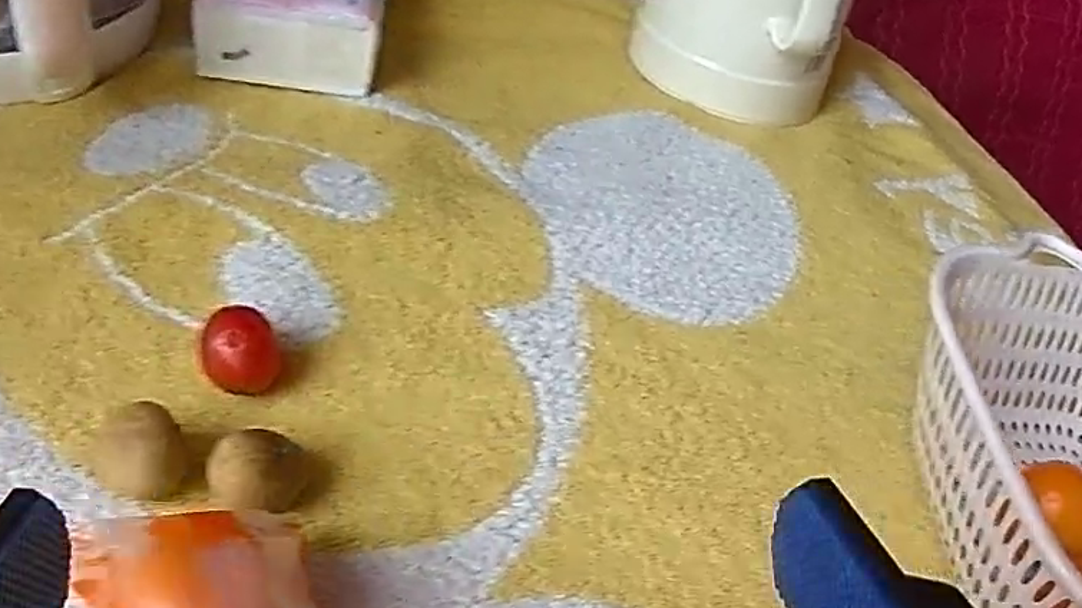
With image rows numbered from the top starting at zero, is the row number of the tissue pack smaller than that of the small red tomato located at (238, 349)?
Yes
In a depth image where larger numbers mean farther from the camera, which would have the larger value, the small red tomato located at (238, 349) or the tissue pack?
The tissue pack
